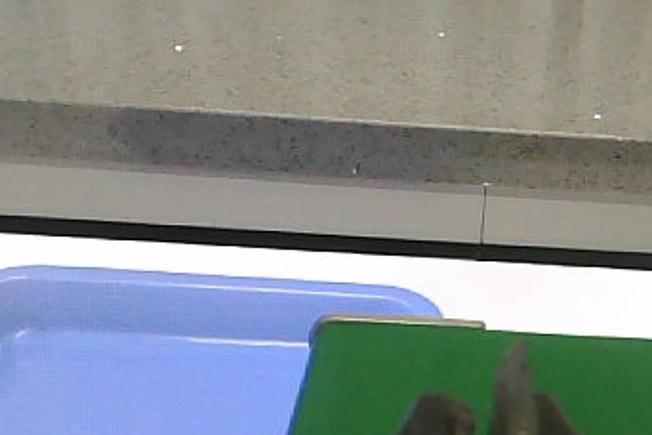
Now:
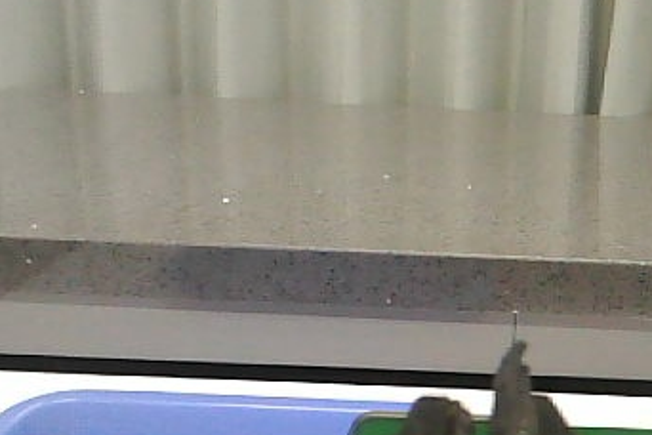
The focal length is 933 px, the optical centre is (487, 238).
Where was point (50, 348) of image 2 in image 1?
[2, 208]
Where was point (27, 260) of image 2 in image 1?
out of view
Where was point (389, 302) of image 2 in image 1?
[355, 171]
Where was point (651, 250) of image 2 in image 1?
[629, 120]
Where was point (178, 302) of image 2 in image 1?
[132, 166]
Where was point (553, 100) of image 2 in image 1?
out of view
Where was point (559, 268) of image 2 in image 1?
[532, 140]
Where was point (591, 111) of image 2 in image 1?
out of view
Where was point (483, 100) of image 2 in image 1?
out of view
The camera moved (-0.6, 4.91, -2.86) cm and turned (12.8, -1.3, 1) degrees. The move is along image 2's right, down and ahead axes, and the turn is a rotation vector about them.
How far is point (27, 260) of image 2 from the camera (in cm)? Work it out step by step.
Same point in image 1: out of view, so can't triangulate
Depth by eye ≈ 61.8 cm
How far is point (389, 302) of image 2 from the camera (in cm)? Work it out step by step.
Same point in image 1: (355, 171)
Lens distortion: small
With the camera's turn undone = (355, 171) rotated by (-12.8, 1.3, -1) degrees = (376, 383)
Shift in y = 383 - 302 = 81 px
Pixels from centre = 383 - 238 = 145 px
Depth = (focal length * move down - pixels from centre * move ahead) / shift = (933 * 4.91 - 145 * (-2.86)) / 81 = (4581.03 - (-414.7)) / 81 = 4995.73 / 81 = 61.7 cm
